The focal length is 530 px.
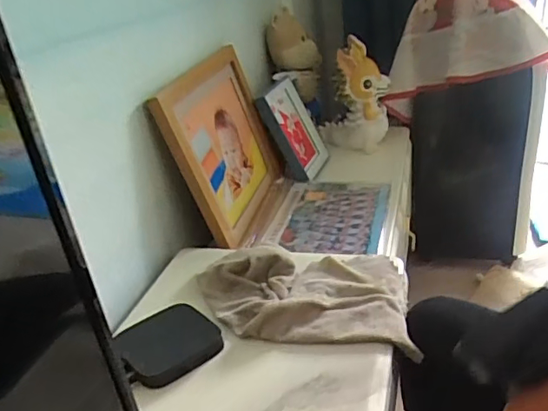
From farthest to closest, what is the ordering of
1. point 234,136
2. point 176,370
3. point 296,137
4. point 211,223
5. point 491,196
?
point 491,196 → point 296,137 → point 234,136 → point 211,223 → point 176,370

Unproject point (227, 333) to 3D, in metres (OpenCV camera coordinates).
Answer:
(-0.053, 0.147, 0.603)

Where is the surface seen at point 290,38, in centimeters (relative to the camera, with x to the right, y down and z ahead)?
(4.1, -35.6, 119.2)

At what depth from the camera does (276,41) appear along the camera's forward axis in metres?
1.181

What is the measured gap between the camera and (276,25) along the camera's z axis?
115.4 cm

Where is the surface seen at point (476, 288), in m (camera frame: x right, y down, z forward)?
(0.535, 0.219, 1.327)

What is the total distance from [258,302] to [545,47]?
36.14 inches

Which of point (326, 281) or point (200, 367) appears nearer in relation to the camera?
point (200, 367)

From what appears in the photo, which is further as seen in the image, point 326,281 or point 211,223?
point 211,223

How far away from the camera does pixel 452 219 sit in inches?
56.81

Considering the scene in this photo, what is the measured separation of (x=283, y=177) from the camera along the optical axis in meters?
1.042

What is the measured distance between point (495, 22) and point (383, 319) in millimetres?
837

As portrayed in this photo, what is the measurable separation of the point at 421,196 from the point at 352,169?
0.372m

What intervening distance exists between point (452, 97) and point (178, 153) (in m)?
0.736

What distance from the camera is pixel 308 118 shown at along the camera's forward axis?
1.166 metres

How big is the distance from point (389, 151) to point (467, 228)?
0.416 meters

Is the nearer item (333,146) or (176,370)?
(176,370)

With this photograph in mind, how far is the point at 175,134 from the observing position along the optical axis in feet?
2.503

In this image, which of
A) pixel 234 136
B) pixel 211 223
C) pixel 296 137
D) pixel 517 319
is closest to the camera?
pixel 517 319

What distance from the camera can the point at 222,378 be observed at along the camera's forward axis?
542 millimetres

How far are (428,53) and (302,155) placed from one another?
363mm

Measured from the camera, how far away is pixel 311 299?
0.613 metres
